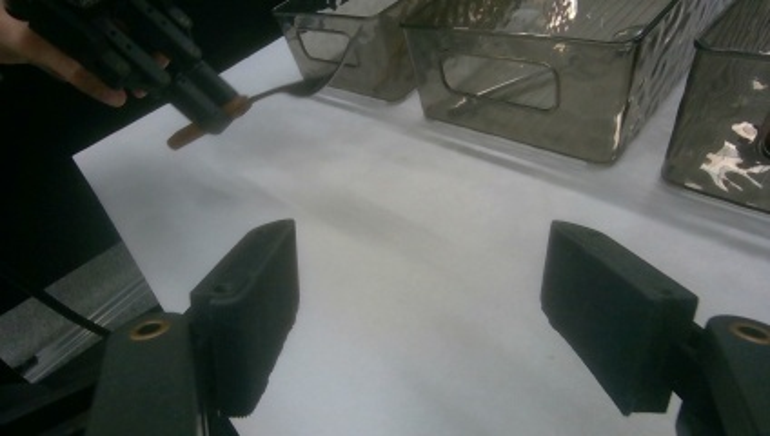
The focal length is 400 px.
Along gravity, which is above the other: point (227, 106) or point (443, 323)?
point (227, 106)
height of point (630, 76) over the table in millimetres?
57
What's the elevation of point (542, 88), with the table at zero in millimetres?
46
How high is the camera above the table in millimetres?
176
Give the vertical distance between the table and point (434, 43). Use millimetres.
66
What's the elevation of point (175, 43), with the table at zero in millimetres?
108
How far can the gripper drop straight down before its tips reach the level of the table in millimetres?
92
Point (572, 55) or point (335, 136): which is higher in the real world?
point (572, 55)
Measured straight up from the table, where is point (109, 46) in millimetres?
125
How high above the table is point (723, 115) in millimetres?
50
